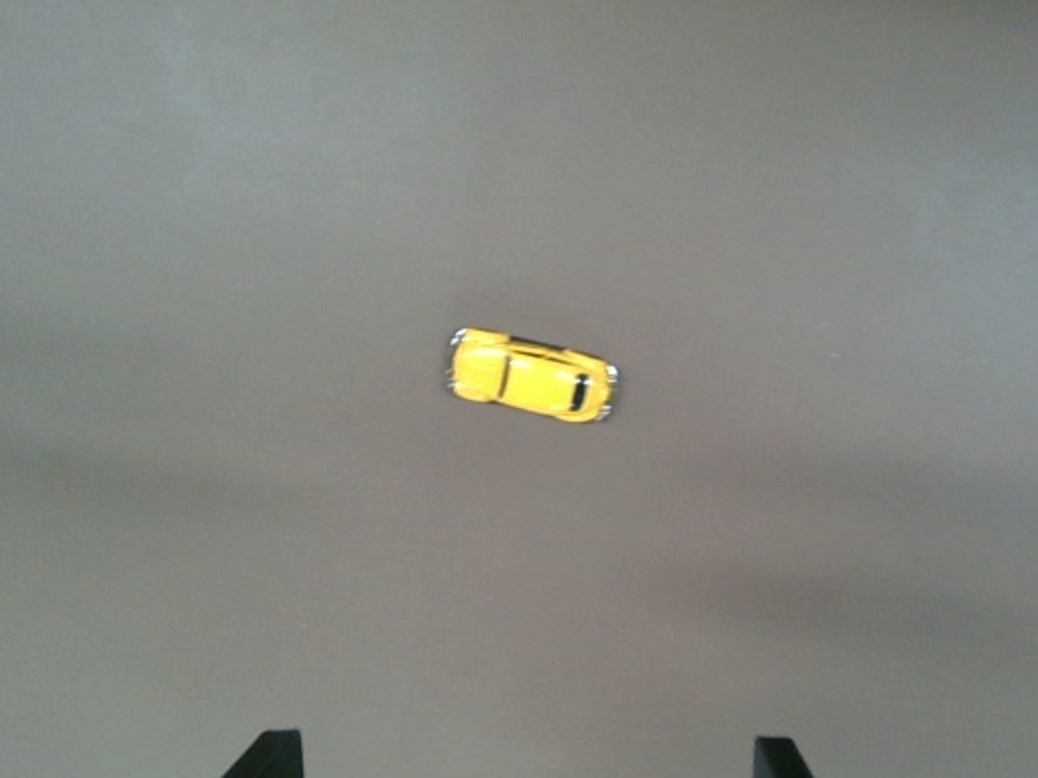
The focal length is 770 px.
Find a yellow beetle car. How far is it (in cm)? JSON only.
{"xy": [561, 383], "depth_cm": 49.2}
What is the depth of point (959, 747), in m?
0.595
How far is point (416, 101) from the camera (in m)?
0.476
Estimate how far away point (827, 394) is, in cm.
52.3
